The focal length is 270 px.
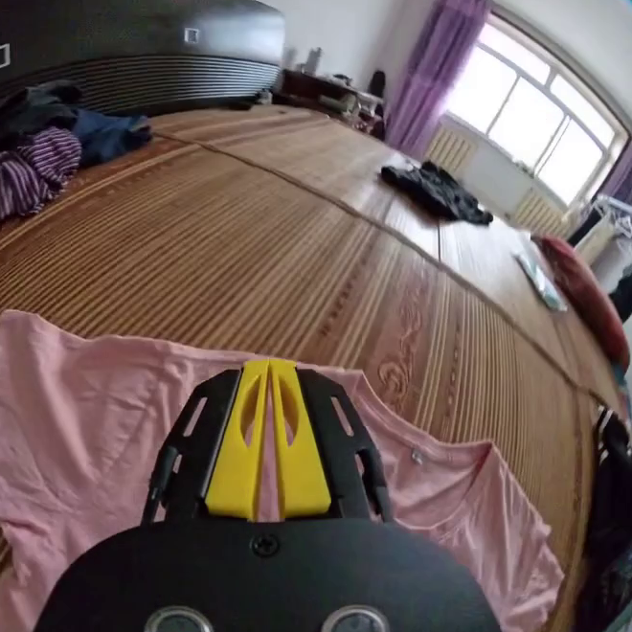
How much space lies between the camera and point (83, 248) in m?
0.374

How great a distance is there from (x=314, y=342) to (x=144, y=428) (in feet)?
0.932

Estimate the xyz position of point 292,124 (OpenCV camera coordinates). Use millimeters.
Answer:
(-92, -1072, 1305)

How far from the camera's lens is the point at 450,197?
1220mm

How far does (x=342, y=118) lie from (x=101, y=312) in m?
2.357

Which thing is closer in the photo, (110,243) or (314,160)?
(110,243)

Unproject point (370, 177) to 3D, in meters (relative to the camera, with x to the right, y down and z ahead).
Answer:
(0.240, -0.572, 1.047)

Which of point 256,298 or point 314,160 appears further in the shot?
point 314,160

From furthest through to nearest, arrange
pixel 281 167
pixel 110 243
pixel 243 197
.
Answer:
pixel 281 167
pixel 243 197
pixel 110 243

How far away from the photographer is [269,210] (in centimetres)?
62.6

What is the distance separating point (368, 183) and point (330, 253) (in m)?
0.574

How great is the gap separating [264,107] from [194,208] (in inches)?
61.71

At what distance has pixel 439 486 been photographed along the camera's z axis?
35.6 centimetres

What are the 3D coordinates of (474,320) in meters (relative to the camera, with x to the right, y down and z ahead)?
(0.428, 0.007, 0.669)

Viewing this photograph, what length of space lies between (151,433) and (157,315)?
0.572ft

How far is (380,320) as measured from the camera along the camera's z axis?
0.523 m

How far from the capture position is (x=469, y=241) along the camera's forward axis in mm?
1040

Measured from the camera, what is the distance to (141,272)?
39.2 centimetres

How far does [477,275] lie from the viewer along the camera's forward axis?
854 millimetres

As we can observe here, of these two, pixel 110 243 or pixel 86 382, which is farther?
pixel 110 243

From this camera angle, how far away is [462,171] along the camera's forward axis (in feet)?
13.401

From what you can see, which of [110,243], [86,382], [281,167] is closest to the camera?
[86,382]

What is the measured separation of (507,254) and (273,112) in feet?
5.215
